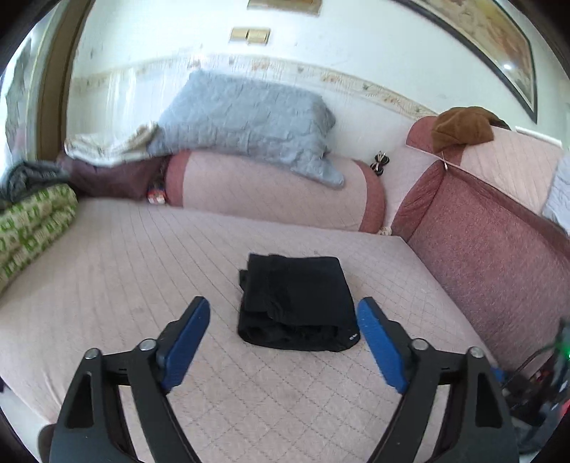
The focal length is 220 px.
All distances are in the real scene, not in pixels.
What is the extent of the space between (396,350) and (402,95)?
1143mm

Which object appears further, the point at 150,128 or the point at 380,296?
the point at 150,128

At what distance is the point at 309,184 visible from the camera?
71.4cm

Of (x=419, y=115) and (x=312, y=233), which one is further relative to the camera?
(x=419, y=115)

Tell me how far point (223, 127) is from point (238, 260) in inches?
17.24

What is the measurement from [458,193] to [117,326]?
3.345ft

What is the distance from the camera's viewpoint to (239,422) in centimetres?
19.9

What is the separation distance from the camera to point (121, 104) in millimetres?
752

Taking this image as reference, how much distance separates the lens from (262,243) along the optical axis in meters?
0.587

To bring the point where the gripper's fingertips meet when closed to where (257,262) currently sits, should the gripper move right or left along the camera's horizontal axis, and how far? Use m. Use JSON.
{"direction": "left", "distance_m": 0.048}

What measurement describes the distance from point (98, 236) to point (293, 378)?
1.892 feet

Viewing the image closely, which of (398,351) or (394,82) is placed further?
(394,82)

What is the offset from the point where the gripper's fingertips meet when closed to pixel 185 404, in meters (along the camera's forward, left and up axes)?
(0.070, 0.125, -0.178)

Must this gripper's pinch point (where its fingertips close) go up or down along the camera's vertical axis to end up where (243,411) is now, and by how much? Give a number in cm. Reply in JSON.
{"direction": "down", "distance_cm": 18.7}

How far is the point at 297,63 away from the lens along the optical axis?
2.376ft

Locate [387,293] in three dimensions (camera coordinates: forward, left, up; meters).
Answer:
(0.483, -0.256, -0.134)

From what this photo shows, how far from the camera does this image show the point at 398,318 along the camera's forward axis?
412 millimetres

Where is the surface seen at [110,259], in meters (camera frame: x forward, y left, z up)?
(0.386, 0.397, -0.046)

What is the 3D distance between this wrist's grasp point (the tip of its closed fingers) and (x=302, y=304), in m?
0.235

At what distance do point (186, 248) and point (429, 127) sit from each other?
1049 millimetres

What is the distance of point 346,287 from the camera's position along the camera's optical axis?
39.4 cm

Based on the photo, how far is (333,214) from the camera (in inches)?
29.49

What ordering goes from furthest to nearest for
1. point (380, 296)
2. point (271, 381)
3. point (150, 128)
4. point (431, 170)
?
point (431, 170), point (150, 128), point (380, 296), point (271, 381)

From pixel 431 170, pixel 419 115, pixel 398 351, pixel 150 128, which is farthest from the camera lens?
pixel 419 115

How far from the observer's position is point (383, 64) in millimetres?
698

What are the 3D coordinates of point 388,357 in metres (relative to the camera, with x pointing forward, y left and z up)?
(0.072, -0.042, -0.048)

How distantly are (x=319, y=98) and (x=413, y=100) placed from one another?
1.657ft
